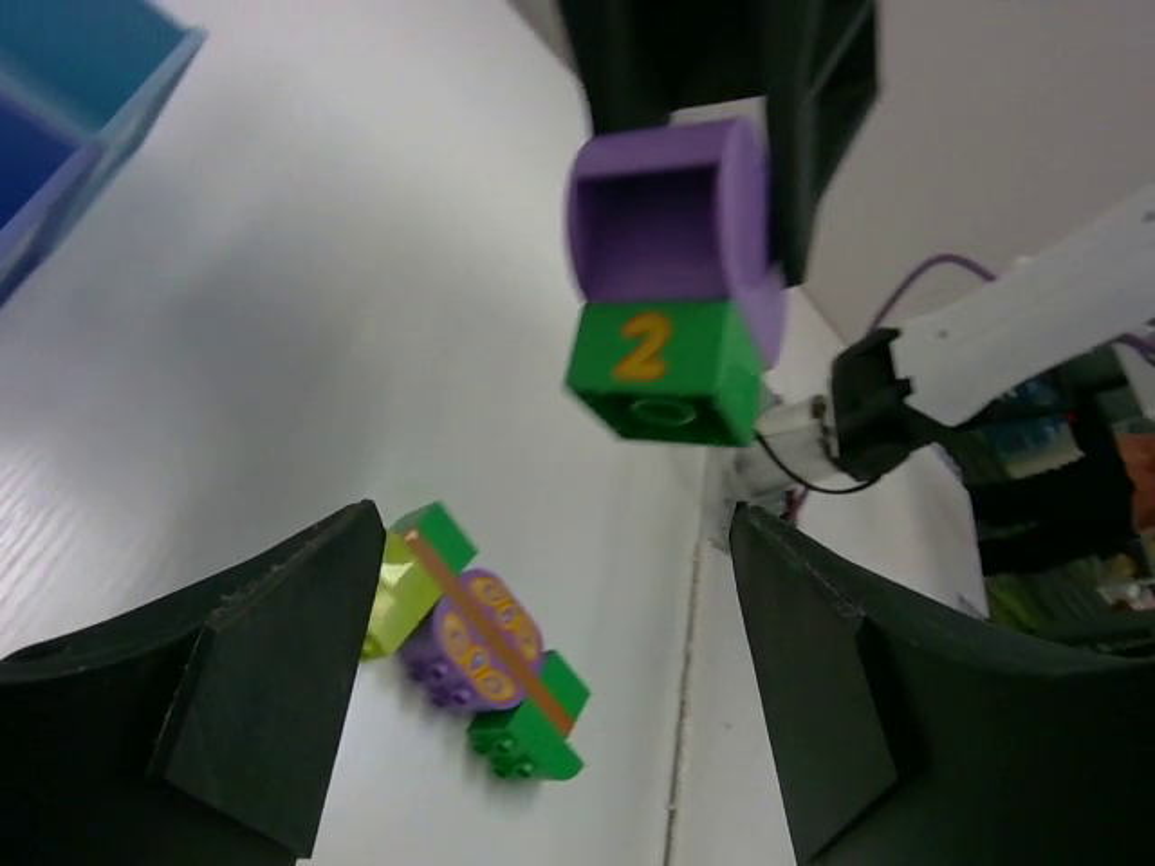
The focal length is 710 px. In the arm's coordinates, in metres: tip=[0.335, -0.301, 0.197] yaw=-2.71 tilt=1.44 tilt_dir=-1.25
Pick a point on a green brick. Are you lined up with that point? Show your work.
Green brick: pixel (659, 372)
Where the gripper would land, going straight down: (234, 667)
Offset right in the picture ≈ -0.007 m (measured parallel to the ground, though from here the point appears right of the landing spot)
Offset up in the picture ≈ 0.015 m
Picture right, in the arm's axes = (cos(yaw), sin(yaw)) = (cos(-2.71), sin(-2.71)) = (-0.908, -0.418)
Picture up, in the arm's axes = (-sin(yaw), cos(yaw)) = (0.418, -0.908)
Move = offset right × picture right + offset up × picture up = -0.007 × (-0.908, -0.418) + 0.015 × (0.418, -0.908) = (0.013, -0.011) m
New position = tip + move = (0.335, -0.301) + (0.013, -0.011) = (0.348, -0.312) m
Length of the move = √(0.013² + (-0.011)²) = 0.017 m
Lined up (within 0.02 m)? 0.017 < 0.02, so yes
